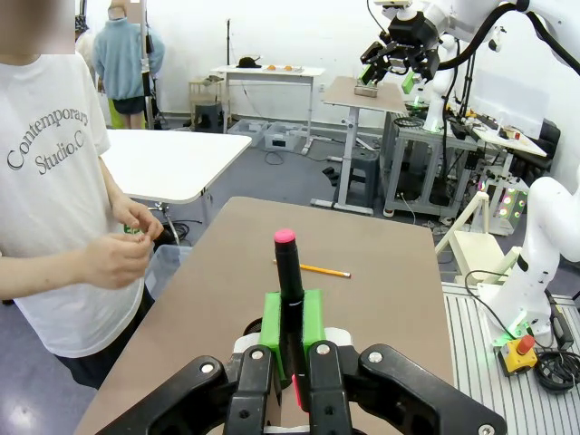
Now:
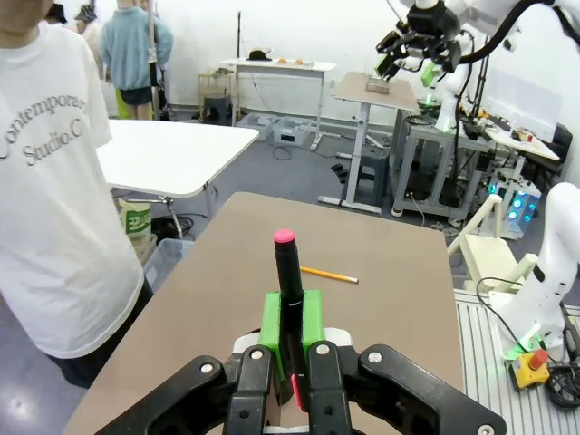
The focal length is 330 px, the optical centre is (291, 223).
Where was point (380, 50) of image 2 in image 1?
[364, 60]
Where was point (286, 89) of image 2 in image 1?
[276, 94]
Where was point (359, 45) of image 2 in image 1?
[348, 50]
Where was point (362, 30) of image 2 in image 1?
[350, 34]
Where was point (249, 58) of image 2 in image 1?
[239, 65]
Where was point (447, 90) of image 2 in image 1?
[434, 91]
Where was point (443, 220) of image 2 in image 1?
[434, 219]
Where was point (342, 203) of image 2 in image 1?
[334, 205]
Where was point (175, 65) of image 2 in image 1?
[166, 74]
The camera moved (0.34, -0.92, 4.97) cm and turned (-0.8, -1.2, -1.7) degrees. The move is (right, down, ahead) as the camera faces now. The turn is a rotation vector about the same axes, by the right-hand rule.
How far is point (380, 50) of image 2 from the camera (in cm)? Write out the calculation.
In image 1: (364, 60)
Lens distortion: too large to triangulate
Depth by eye ≈ 52.5 cm
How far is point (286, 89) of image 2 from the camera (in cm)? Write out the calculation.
In image 1: (276, 94)
Lens distortion: too large to triangulate
Depth by eye ≈ 410.9 cm
